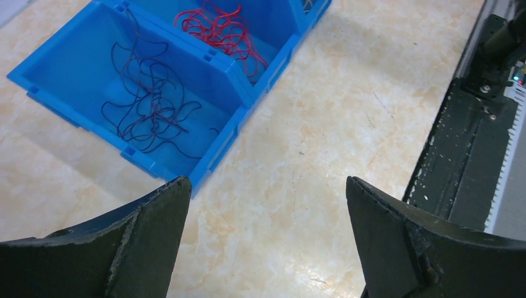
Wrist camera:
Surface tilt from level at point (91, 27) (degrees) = 89
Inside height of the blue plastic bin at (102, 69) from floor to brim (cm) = 11
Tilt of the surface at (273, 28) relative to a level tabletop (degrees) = 87
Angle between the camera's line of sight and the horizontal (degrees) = 71
